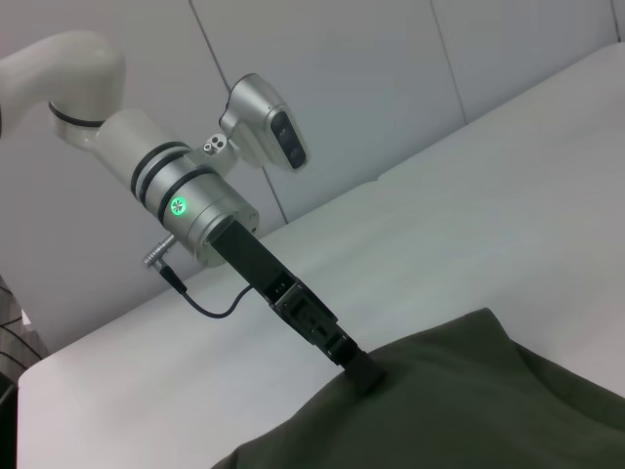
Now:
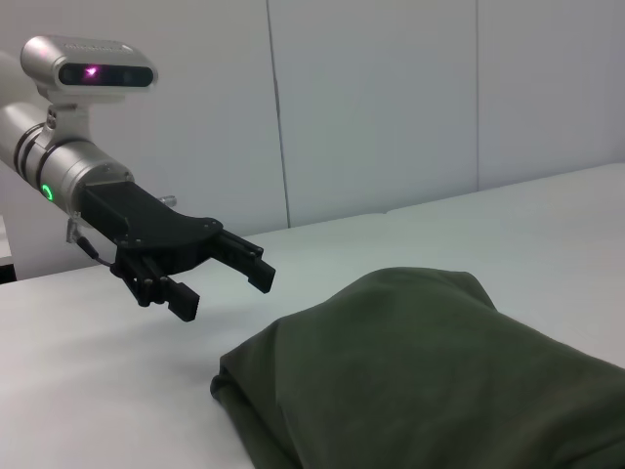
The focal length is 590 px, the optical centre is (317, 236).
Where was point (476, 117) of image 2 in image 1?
[442, 52]
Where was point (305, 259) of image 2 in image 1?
[303, 262]
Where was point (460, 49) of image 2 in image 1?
out of view
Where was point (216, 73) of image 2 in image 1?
[168, 101]
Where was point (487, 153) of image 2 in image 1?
[465, 84]
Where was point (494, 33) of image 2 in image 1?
out of view
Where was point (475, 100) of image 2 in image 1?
[436, 34]
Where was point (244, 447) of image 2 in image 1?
out of view
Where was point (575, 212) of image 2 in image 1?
[562, 128]
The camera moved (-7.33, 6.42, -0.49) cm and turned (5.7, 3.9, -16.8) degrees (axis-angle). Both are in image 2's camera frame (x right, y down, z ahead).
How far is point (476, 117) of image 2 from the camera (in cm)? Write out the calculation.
In image 1: (442, 52)
Lens distortion: small
Corrected for the turn = (442, 52) rotated by (-5.7, -3.9, 16.8) degrees = (436, 152)
Disparity in x = 436 − 476 = -40 px
Pixels from centre = 436 − 317 = 119 px
Depth = (focal length × move right − pixels from centre × move ahead) / disparity = (590 × (-7.33) − 119 × (-0.49)) / (-40) = (-4324.7 − (-58.31)) / (-40) = -4266.39 / (-40) = 106.7 cm
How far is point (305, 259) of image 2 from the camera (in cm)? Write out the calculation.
In image 1: (303, 262)
Lens distortion: small
Corrected for the turn = (303, 262) rotated by (-5.7, -3.9, 16.8) degrees = (247, 310)
Disparity in x = 247 − 305 = -58 px
Pixels from centre = 247 − 317 = -70 px
Depth = (focal length × move right − pixels from centre × move ahead) / disparity = (590 × (-7.33) − (-70) × (-0.49)) / (-58) = (-4324.7 − 34.3) / (-58) = -4359 / (-58) = 75.2 cm
